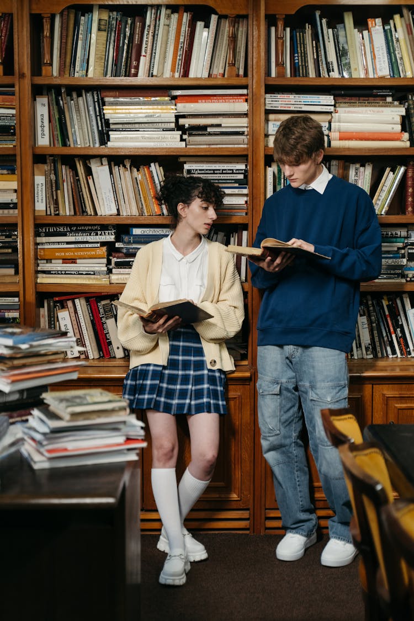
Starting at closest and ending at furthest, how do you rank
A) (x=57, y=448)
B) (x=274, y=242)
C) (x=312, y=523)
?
1. (x=57, y=448)
2. (x=274, y=242)
3. (x=312, y=523)

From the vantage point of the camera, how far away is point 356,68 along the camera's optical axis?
292cm

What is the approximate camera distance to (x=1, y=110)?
9.47 ft

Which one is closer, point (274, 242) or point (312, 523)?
point (274, 242)

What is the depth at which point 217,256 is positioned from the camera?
277 cm

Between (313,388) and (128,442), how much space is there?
1253mm

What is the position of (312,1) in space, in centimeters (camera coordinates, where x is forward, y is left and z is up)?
(284, -47, 136)

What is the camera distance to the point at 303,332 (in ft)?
8.28

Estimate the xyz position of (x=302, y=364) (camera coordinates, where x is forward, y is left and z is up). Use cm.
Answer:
(255, -38, -21)

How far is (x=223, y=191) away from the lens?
2902 millimetres

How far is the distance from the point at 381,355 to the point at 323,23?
1.55 metres

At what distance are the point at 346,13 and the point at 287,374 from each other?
5.52 ft

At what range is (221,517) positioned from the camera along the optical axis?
2.85 metres

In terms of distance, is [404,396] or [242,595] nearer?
[242,595]

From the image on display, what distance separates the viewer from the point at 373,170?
3.16 metres

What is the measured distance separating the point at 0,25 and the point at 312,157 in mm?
1557

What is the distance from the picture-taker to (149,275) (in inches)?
107

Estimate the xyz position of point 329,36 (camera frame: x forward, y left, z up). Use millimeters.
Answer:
(2916, -554, 1241)

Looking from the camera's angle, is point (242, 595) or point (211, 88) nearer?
point (242, 595)

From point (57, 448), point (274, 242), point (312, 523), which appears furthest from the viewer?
point (312, 523)

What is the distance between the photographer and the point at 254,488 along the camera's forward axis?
9.33ft

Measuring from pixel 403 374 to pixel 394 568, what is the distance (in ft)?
5.73

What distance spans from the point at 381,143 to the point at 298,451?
1.42 m
